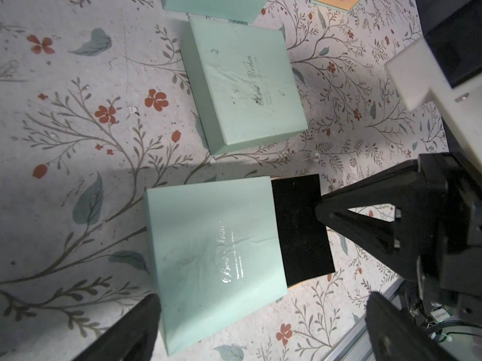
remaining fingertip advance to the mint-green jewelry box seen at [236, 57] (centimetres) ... 13.2
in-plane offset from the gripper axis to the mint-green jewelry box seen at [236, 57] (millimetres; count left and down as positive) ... [+20, -99]
